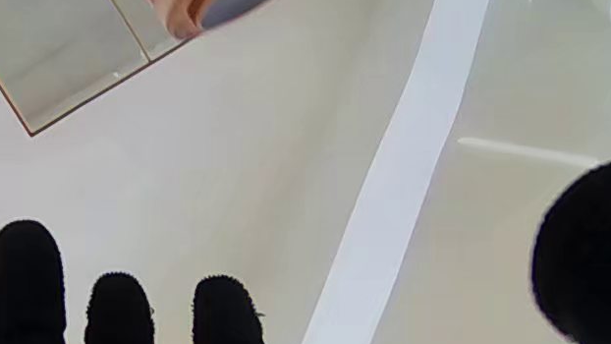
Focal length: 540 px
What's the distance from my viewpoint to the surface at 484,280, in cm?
Approximately 50.6 cm.

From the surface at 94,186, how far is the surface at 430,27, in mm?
Roughly 340 mm.

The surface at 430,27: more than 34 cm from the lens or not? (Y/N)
Y

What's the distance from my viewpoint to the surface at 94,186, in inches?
About 16.1 in.

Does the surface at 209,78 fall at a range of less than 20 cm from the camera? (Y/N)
N

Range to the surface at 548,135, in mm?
Depth: 568 mm.

